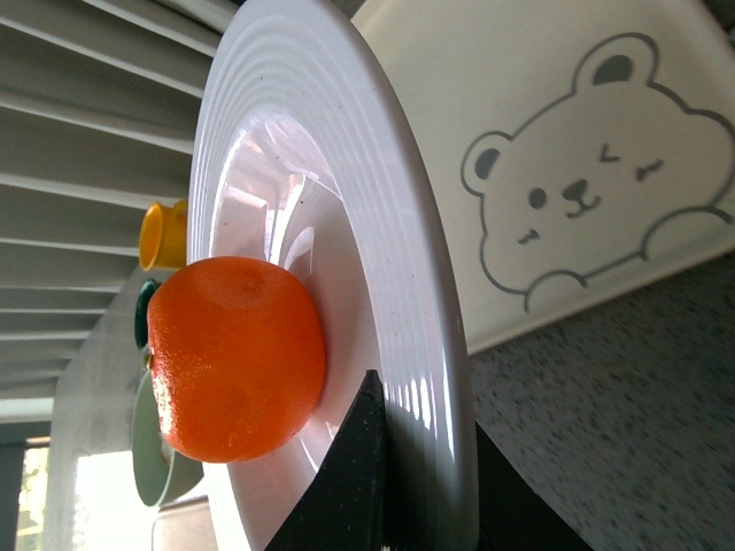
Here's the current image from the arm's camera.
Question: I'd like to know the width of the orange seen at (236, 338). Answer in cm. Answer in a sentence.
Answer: The real-world width of the orange seen at (236, 338) is close to 5.6 centimetres.

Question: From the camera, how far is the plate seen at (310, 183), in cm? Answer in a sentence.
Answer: The depth of the plate seen at (310, 183) is 15.9 centimetres.

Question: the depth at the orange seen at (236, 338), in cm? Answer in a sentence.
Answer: Looking through the camera, the orange seen at (236, 338) is about 14.4 centimetres away.

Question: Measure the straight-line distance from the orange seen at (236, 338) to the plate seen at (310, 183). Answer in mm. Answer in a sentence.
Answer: Between the orange seen at (236, 338) and the plate seen at (310, 183), the distance is 58 millimetres.

